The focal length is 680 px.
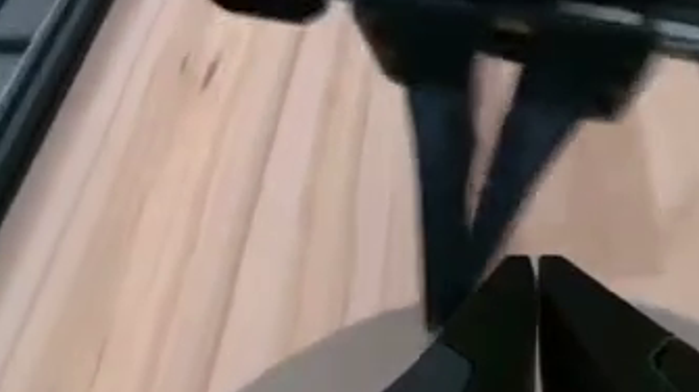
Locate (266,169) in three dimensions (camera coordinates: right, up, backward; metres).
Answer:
(-0.043, 0.014, -0.378)

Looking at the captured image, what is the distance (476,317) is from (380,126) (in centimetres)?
30.7

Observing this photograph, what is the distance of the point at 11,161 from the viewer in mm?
397

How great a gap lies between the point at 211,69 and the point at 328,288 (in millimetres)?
171

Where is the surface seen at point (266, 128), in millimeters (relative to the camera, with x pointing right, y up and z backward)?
(-45, 38, -394)

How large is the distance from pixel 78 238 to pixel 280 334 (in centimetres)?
12.3

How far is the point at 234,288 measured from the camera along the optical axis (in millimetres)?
339

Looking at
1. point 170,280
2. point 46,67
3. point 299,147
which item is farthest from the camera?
point 46,67

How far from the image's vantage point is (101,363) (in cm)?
32.9

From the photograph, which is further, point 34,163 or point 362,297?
point 34,163

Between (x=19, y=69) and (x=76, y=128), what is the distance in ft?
0.16

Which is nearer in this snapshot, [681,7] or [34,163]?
[681,7]

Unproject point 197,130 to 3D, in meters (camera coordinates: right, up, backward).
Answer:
(-0.083, 0.037, -0.401)

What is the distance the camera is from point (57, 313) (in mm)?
348

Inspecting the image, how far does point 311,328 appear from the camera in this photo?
320 mm

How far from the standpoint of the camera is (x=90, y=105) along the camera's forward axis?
0.43 meters

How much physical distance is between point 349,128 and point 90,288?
151 millimetres

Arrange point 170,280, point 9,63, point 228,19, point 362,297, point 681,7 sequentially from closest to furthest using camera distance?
point 681,7 < point 362,297 < point 170,280 < point 228,19 < point 9,63

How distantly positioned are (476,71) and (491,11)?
0.01m

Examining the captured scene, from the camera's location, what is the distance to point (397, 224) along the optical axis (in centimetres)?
34.4

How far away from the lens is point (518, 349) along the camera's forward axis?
7.1 centimetres

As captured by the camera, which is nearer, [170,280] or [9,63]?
[170,280]

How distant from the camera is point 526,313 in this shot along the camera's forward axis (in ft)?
0.27
